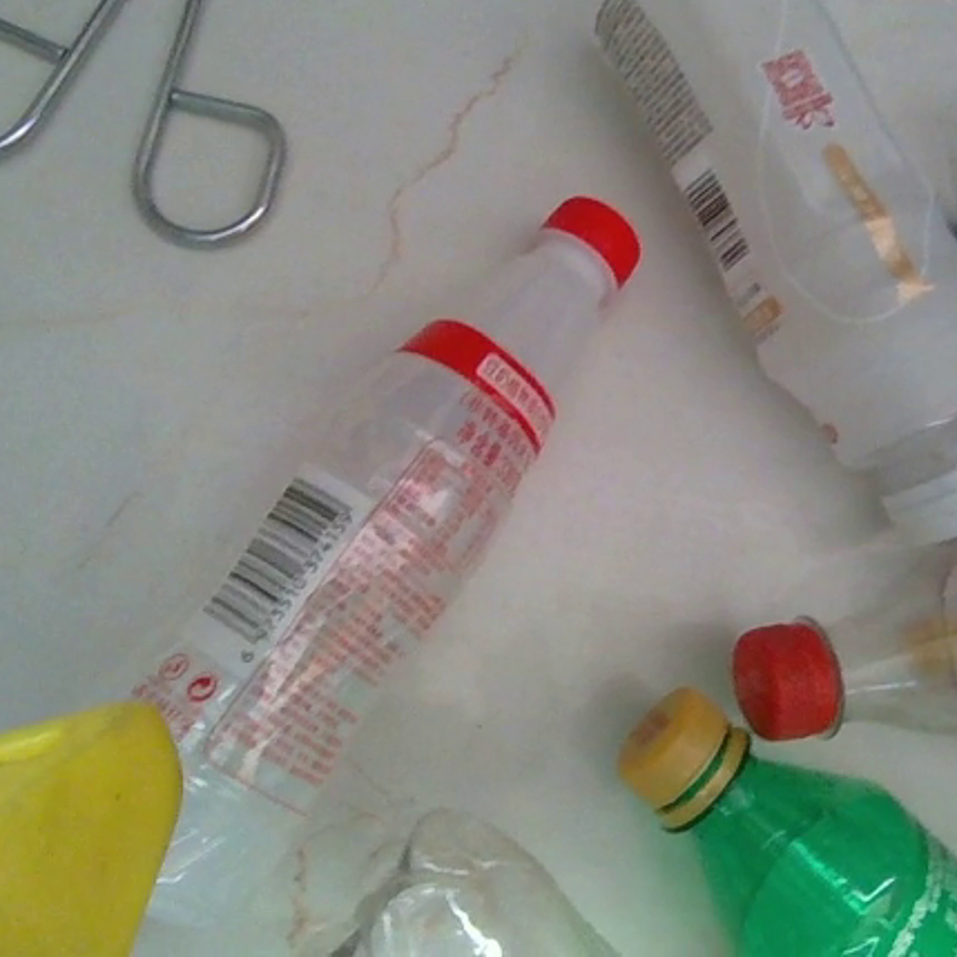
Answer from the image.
Relative to the gripper, which way, right or left in the camera view, is the red-cap bottle at <398, 509>'s sideways misalignment? -> left
Using pixel coordinates with the origin at the top-left corner, does the green bottle at <846, 868> have a smaller x value than the red-cap bottle at <398, 509>? -> no
